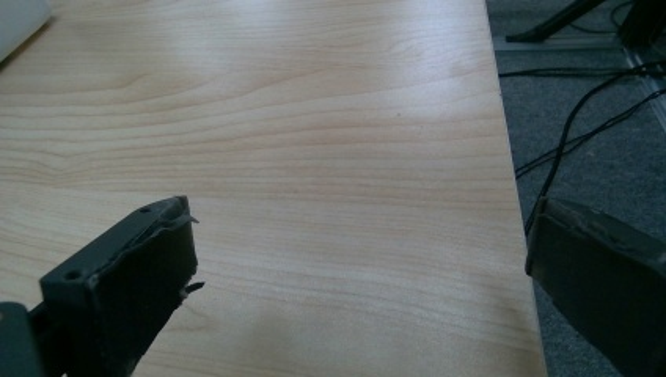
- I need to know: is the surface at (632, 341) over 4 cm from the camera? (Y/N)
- Y
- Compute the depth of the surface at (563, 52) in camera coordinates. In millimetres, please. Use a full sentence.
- The range from the camera to the surface at (563, 52) is 1117 mm.
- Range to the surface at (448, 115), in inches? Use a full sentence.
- The distance from the camera to the surface at (448, 115) is 6.0 in.
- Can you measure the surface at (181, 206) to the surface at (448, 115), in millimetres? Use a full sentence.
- In the real scene, the surface at (181, 206) and the surface at (448, 115) are separated by 118 mm, point to point.
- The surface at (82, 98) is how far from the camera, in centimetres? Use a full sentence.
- In this image, the depth of the surface at (82, 98) is roughly 20.0 cm.
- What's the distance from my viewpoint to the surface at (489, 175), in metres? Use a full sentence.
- In this image, the depth of the surface at (489, 175) is roughly 0.131 m.
